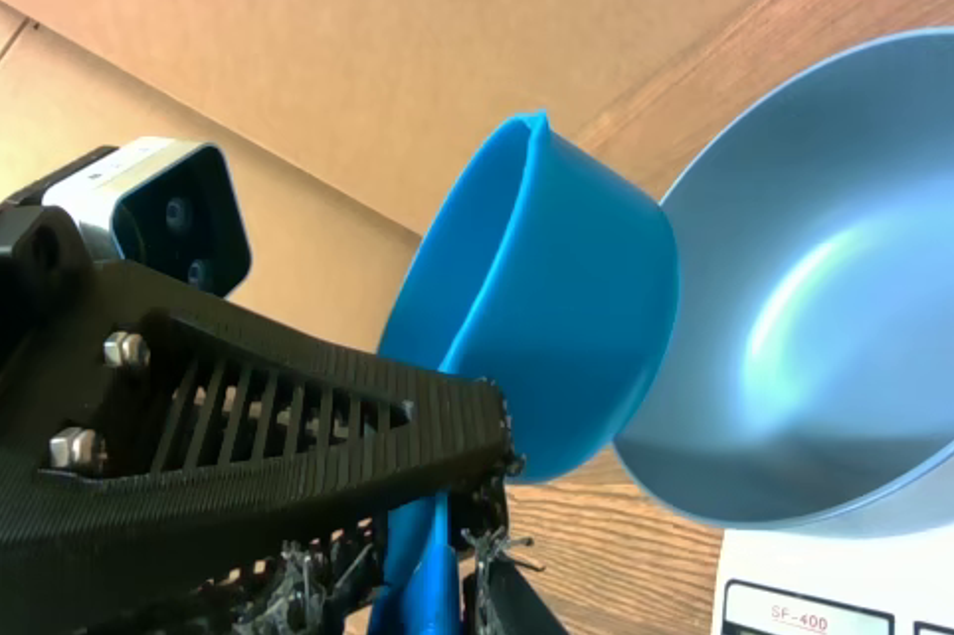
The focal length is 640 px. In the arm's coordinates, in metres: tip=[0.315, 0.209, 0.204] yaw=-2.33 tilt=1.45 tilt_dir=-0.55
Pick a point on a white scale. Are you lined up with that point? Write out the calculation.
White scale: at (901, 620)
Where the gripper would land if it went straight down: (412, 579)
Offset right in the image ≈ -0.016 m, ignoring height (the point only appears right of the landing spot because of the viewpoint)
Offset up in the image ≈ 0.056 m, ignoring height (the point only appears below the landing spot because of the viewpoint)
Image right, in the arm's axes = (cos(yaw), sin(yaw)) = (cos(-2.33), sin(-2.33)) = (-0.688, -0.725)
Image up, in the arm's axes = (-sin(yaw), cos(yaw)) = (0.725, -0.688)
Move = offset right × image right + offset up × image up = -0.016 × (-0.688, -0.725) + 0.056 × (0.725, -0.688) = (0.052, -0.027) m
Goal = tip + move = (0.315, 0.209) + (0.052, -0.027) = (0.367, 0.182) m
Distance to move = √(0.052² + (-0.027)²) = 0.059 m
Lined up (within 0.02 m)? 0.059 ≥ 0.02, so no
